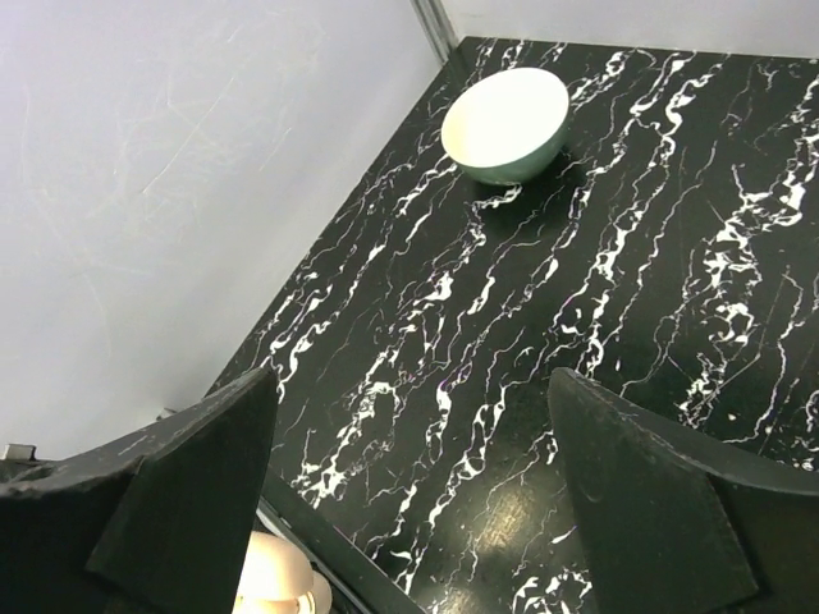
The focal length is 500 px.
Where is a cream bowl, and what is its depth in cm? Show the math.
Position in the image: (504, 127)
Edge pixels: (463, 170), (557, 77)
Span in the image = √((557 − 463)² + (170 − 77)²) = 132 px
Physical span ≈ 15.5 cm
Depth = focal length × physical span / span in the image = 500 × 15.5 / 132 = 58.7 cm
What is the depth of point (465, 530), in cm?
47.5
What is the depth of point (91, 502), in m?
0.07
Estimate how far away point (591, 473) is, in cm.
11.0
